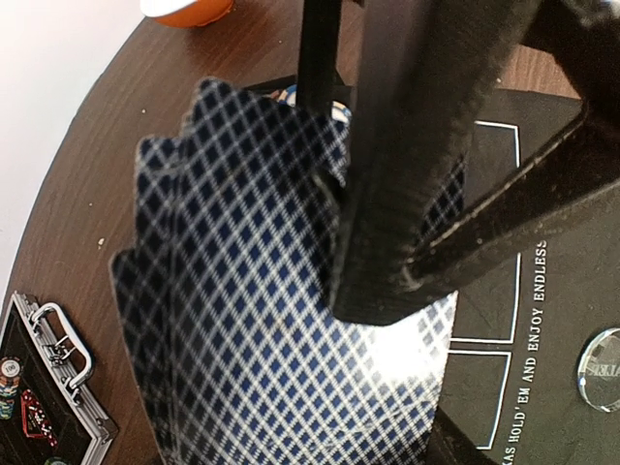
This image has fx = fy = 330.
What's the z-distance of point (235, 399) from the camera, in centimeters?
5.2 centimeters
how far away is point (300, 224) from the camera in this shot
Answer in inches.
2.2 inches
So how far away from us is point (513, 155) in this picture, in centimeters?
19.2 centimeters
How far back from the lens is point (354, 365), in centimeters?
6.0 centimeters
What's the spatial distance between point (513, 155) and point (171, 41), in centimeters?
35.7 centimeters
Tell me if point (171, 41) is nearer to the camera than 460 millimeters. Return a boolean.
true
